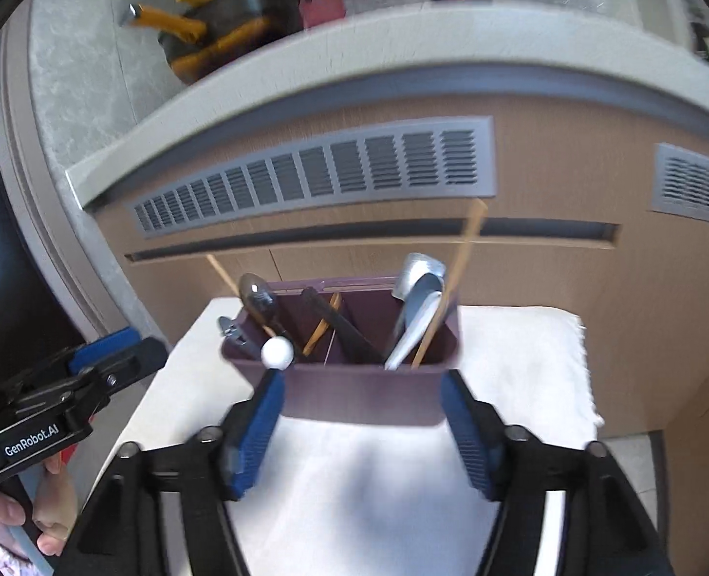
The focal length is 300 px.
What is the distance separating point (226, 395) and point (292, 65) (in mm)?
357

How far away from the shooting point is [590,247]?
24.9 cm

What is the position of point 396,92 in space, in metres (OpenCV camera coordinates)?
(0.037, -0.179, 0.230)

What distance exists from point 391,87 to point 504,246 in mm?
197

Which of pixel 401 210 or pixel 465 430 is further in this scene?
pixel 401 210

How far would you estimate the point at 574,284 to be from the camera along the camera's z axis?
0.923 feet

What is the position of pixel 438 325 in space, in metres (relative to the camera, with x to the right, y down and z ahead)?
(0.058, 0.026, 0.201)

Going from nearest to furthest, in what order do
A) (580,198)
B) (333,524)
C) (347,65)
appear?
(333,524) < (347,65) < (580,198)

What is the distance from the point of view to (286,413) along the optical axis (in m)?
0.270

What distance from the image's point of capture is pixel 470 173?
25.6 centimetres

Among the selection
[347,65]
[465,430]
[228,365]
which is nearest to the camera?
[465,430]

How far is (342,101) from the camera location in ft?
0.816

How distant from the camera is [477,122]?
0.736 ft

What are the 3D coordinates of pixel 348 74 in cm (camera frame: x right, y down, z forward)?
(-0.6, -18.5, 21.3)

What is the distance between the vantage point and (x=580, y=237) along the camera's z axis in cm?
25.6

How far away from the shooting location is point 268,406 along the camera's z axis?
0.096m

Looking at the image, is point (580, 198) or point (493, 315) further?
point (493, 315)

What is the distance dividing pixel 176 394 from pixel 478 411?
15.12 inches

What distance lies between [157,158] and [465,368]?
50.0 cm

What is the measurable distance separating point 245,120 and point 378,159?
16.1 cm

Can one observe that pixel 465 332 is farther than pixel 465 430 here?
Yes

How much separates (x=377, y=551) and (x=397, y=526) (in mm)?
27

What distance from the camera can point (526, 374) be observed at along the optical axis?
246 mm
